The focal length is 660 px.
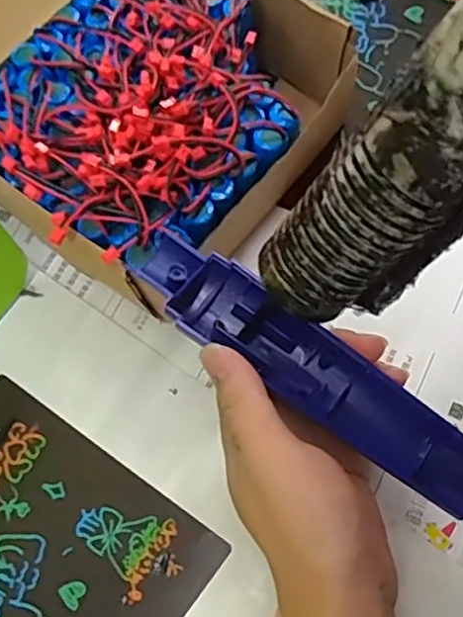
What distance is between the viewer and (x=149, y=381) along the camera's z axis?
1.080ft

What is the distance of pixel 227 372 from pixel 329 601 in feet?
0.302

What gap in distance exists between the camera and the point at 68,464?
0.313 metres

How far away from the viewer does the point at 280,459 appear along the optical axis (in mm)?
227

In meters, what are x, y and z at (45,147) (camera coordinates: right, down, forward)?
(-0.082, -0.069, 0.311)

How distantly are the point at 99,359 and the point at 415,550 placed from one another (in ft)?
0.587

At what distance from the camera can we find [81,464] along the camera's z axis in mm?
313

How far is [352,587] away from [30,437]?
0.580ft

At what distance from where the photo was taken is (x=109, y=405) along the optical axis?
1.065 feet

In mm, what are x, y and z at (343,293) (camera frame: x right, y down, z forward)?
(40, -4, 231)

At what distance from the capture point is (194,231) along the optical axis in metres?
0.305

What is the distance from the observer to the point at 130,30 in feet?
1.123

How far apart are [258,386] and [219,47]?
0.590 feet

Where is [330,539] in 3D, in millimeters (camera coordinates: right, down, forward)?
(34, 80, 215)

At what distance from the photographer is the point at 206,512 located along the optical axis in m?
0.297

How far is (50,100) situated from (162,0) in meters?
0.074

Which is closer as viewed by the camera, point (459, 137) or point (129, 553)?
point (459, 137)

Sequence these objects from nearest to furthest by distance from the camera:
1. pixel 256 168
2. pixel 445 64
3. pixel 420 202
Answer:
1. pixel 445 64
2. pixel 420 202
3. pixel 256 168

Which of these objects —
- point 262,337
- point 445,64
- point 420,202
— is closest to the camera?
point 445,64

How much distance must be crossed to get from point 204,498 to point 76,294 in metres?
0.128

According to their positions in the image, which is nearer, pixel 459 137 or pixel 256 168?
pixel 459 137

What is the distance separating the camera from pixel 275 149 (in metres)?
0.321
